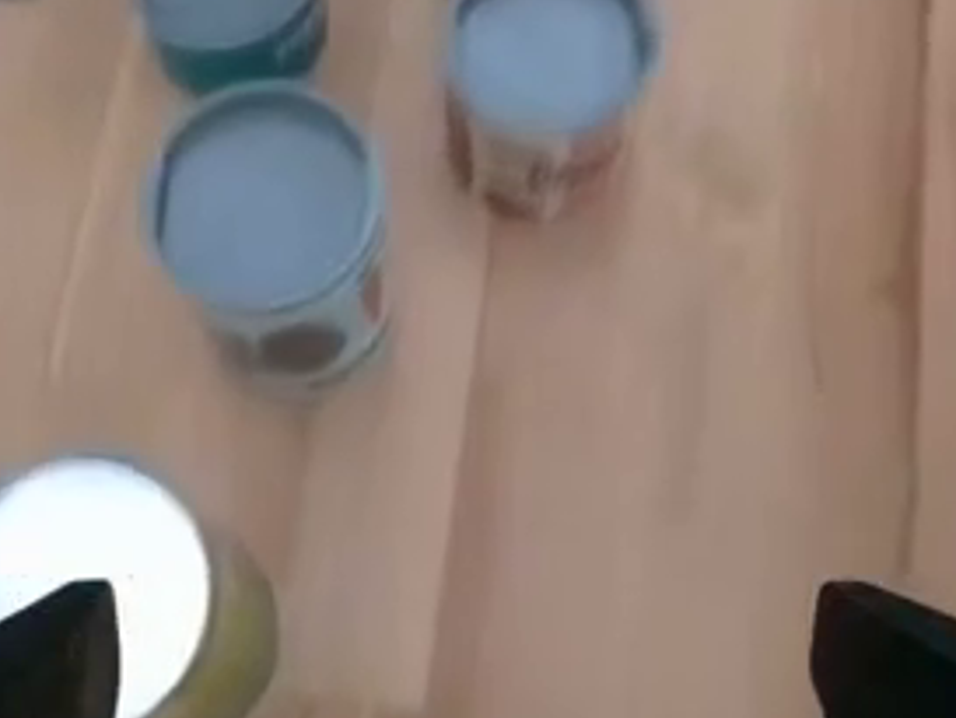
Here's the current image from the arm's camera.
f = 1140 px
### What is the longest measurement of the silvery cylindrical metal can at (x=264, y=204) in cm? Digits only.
8.5

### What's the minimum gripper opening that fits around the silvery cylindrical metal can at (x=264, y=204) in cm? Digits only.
6.0

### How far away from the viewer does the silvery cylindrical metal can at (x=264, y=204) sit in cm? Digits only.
30.2

